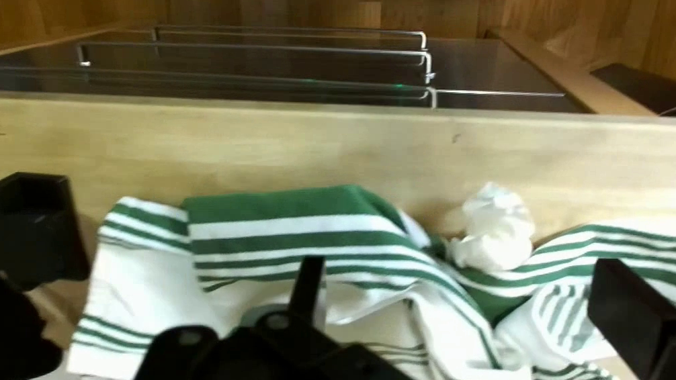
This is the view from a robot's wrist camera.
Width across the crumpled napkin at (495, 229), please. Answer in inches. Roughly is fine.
Maybe 2 inches.
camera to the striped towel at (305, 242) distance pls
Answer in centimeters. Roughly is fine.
The camera is 37 centimeters from the striped towel at (305, 242).
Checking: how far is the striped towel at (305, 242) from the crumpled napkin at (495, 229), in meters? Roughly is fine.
Estimated: 0.14 meters.
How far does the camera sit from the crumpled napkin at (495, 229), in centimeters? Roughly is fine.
Depth: 37 centimeters.
